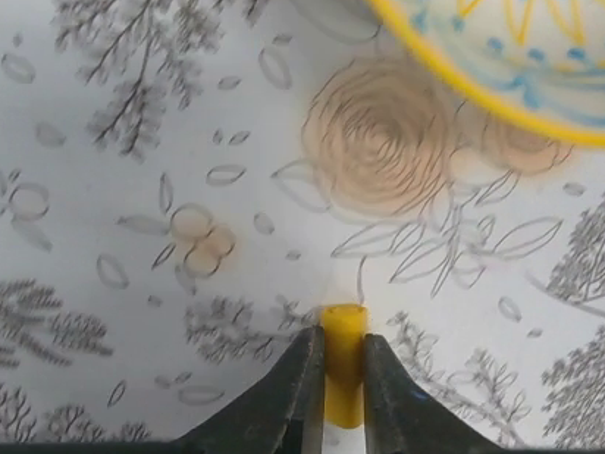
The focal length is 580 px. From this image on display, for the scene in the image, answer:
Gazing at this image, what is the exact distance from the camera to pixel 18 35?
0.134 metres

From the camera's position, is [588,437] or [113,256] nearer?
[113,256]

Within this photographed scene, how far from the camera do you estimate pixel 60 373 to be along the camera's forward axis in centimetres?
14.5

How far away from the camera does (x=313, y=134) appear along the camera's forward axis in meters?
0.143

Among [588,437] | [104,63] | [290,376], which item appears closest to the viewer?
[290,376]

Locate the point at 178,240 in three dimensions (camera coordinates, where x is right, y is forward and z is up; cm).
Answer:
(-3.0, 14.3, -0.3)

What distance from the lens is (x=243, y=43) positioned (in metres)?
0.139

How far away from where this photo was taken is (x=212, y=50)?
138mm

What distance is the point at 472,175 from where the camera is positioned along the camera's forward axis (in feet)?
0.489

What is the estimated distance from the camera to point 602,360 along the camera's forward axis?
0.530 feet

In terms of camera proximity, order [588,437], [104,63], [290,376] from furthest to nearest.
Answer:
[588,437], [104,63], [290,376]

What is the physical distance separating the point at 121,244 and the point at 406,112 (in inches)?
3.02

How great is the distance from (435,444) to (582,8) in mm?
108

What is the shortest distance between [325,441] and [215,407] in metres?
0.032

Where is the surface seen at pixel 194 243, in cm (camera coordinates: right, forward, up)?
(-2.6, 14.4, -0.4)

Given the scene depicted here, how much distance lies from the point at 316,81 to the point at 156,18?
3.8 centimetres

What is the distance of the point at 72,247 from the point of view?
14.1 cm

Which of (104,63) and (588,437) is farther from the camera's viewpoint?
(588,437)

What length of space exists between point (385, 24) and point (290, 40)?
23 millimetres

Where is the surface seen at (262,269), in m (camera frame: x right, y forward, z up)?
(-0.010, 0.147, -0.011)

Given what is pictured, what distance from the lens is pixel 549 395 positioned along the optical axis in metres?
0.161

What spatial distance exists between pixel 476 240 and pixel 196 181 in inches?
2.91
